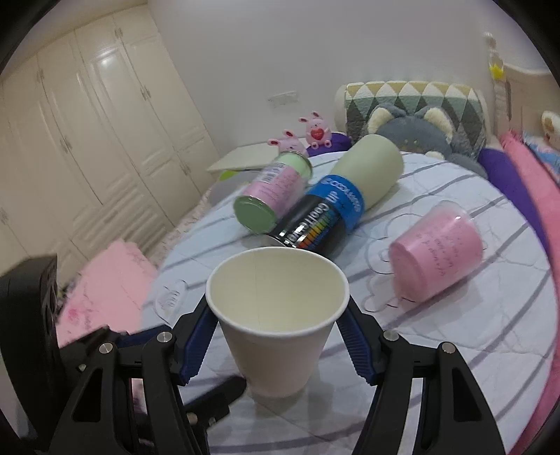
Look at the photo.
Operator: Report the depth value at the white paper cup at (x=276, y=315). I need it in centimeters. Number only.
Robot: 12.1
Operator: Find the distance between the pale green cap at (x=371, y=169) and the camera. I need it in centimeters. Number only.
Robot: 22.7
Operator: From the camera, how far is the pink translucent plastic cup at (x=437, y=252)? I need it in centimeters. Number only.
Robot: 12.1
Operator: What depth would a depth sensor at the camera report for the green lid at (x=255, y=215)? I need it in centimeters. Number only.
Robot: 26.3
